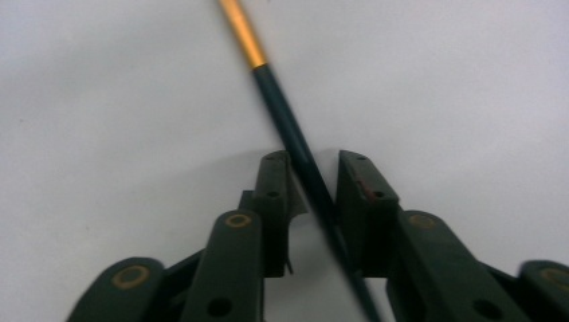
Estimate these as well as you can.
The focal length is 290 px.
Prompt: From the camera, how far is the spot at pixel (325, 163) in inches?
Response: The distance between the lens and the spot at pixel (325, 163) is 4.3in.

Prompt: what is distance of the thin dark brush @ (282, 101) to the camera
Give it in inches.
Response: The thin dark brush @ (282, 101) appears at a camera distance of 4.2in.

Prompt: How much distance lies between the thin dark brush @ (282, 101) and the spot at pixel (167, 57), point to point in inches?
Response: The vector from the thin dark brush @ (282, 101) to the spot at pixel (167, 57) has a length of 1.8in.

